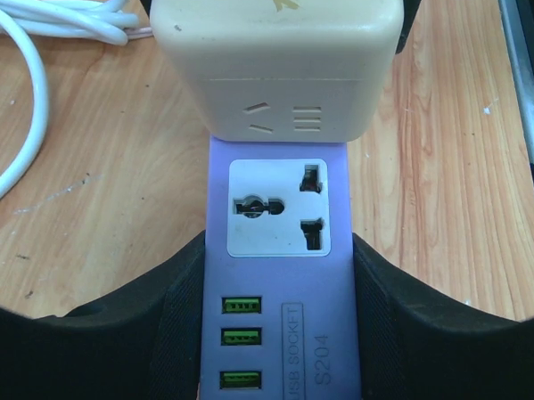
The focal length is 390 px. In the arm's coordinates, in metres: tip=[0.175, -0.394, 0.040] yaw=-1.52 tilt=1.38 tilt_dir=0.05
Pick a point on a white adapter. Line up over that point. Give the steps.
White adapter: pixel (276, 39)
Where the gripper would land: (283, 238)
Error right in the picture: about 0.001 m
Error up in the picture: about 0.011 m
Picture right, in the arm's axes = (cos(yaw), sin(yaw)) = (cos(-1.52), sin(-1.52)) = (0.051, -0.999)
Picture up, in the arm's axes = (-sin(yaw), cos(yaw)) = (0.999, 0.051)
Move = error right * picture right + error up * picture up = 0.001 * (0.051, -0.999) + 0.011 * (0.999, 0.051) = (0.011, 0.000) m
Target = tip + move = (0.175, -0.394) + (0.011, 0.000) = (0.186, -0.394) m
Distance to move = sqrt(0.011^2 + 0.000^2) = 0.011 m
Lined up before the move (within 0.02 m)? 0.011 < 0.02, so yes
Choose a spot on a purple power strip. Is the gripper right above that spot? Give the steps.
Purple power strip: pixel (305, 357)
Where the gripper would land: (283, 238)
Error right in the picture: about 0.008 m
Error up in the picture: about -0.043 m
Picture right, in the arm's axes = (cos(yaw), sin(yaw)) = (cos(-1.52), sin(-1.52)) = (0.051, -0.999)
Picture up, in the arm's axes = (-sin(yaw), cos(yaw)) = (0.999, 0.051)
Move = error right * picture right + error up * picture up = 0.008 * (0.051, -0.999) + (-0.043) * (0.999, 0.051) = (-0.043, -0.010) m
Target = tip + move = (0.175, -0.394) + (-0.043, -0.010) = (0.132, -0.404) m
Distance to move = sqrt((-0.043)^2 + (-0.010)^2) = 0.044 m
Lined up (within 0.02 m)? 0.044 >= 0.02, so no
